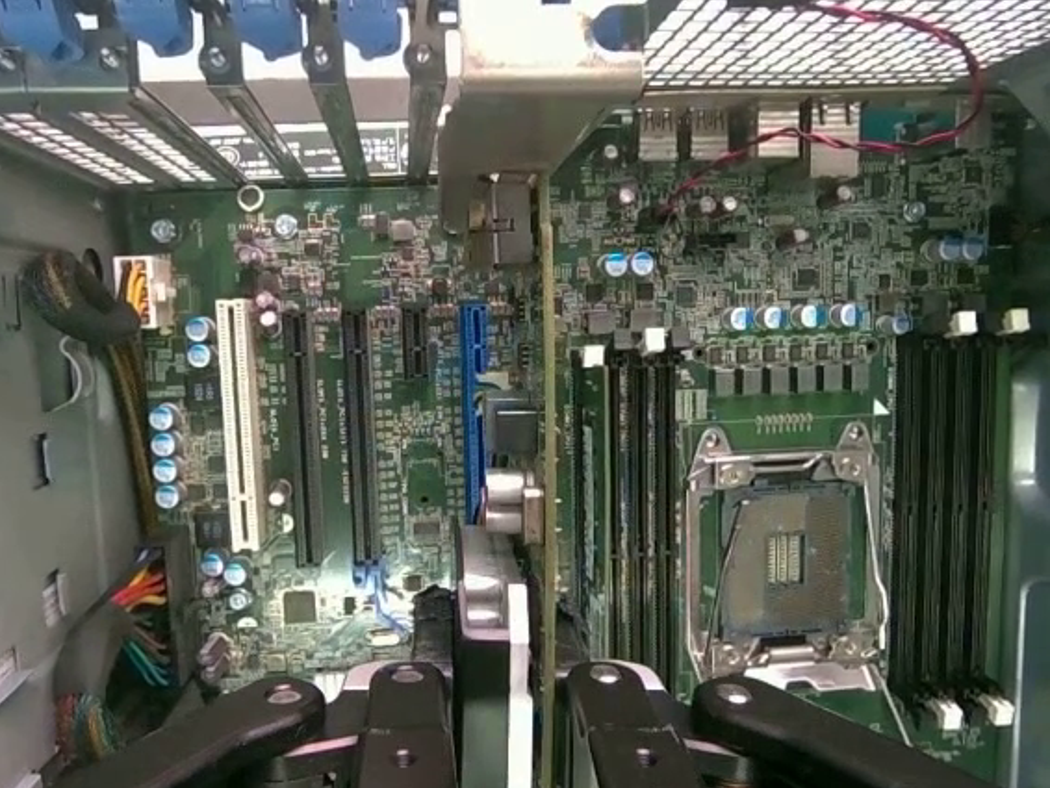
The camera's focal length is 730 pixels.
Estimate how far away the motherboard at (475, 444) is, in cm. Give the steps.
Physical size ~ 31.6 cm
Endpoints: (153, 444), (1004, 444)
Apparent size = 1004 - 153 = 851 px
Depth = focal length * physical size / apparent size = 730 * 31.6 / 851 = 27.1 cm
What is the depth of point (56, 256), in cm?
19.3
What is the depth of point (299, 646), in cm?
26.5
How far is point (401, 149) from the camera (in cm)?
20.9
